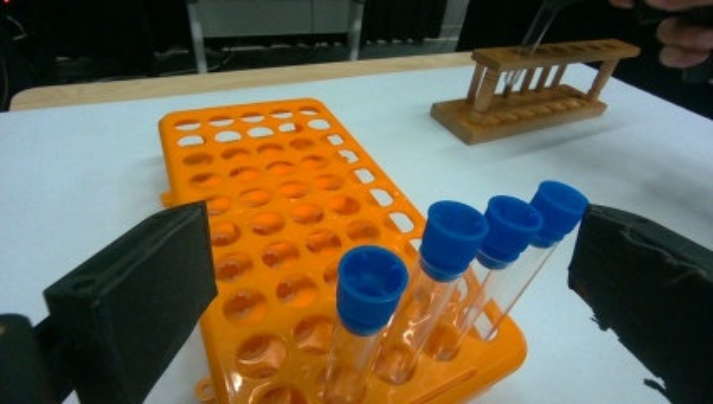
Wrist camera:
To get the blue cap near (372,281) to the blue-capped test tube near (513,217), which way does it have to go in the frame: down or up?
A) down
B) up
Answer: B
Which direction, right or left, gets the orange rack near (266,159) over to the blue-capped test tube?
A) right
B) left
Answer: A
Which horizontal direction does the blue cap near (372,281) take toward the blue-capped test tube in this image, right or left?
A) left
B) right
Answer: B
depth check: moving the orange rack near (266,159) to the blue cap near (372,281), does it go closer to the camera or farther from it?
A) farther
B) closer
Answer: B
